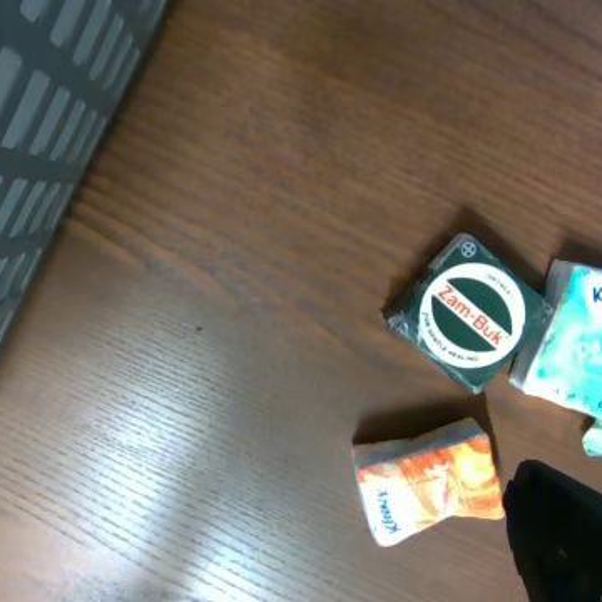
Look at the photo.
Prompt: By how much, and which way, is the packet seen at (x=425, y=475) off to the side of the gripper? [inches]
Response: Right 4.0in

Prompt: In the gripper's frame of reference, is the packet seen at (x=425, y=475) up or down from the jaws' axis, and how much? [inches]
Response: Down 5.4in

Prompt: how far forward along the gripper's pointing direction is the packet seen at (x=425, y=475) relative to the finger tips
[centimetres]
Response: Approximately 14.8cm

